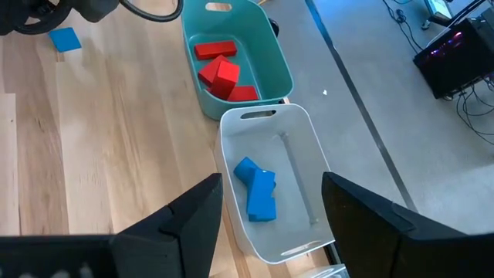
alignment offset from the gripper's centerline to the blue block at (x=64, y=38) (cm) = left by 28.8; up by 6.6
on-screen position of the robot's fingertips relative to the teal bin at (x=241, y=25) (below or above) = below
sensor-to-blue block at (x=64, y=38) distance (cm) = 36.6
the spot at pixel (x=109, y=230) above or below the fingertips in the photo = below
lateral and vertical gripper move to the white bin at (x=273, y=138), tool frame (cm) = right by 2.6; down by 9.7
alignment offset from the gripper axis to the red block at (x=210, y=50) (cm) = left by 8.6; up by 4.8
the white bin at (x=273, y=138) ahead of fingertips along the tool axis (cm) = 31.6
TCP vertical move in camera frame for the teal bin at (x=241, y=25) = up
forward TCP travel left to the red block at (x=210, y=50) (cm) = 38.2
